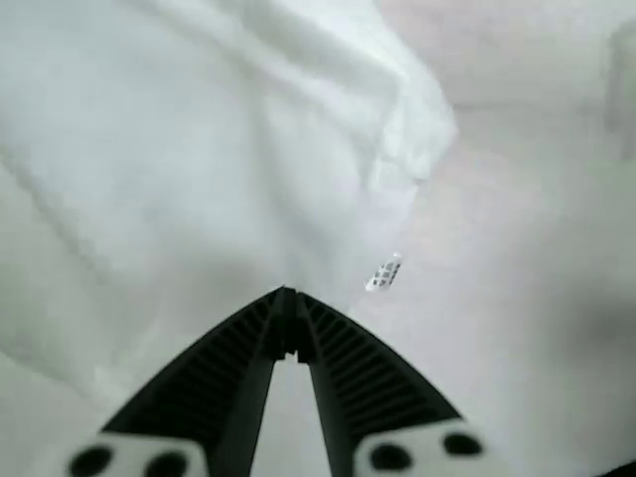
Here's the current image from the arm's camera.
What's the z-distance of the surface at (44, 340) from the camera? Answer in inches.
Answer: 7.7 inches.
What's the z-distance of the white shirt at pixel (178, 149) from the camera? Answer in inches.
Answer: 6.2 inches.
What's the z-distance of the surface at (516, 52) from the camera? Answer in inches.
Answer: 5.7 inches.
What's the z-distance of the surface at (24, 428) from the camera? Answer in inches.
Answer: 8.7 inches.
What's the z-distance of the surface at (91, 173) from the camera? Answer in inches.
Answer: 6.3 inches.
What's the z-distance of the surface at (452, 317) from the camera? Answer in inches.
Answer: 7.7 inches.
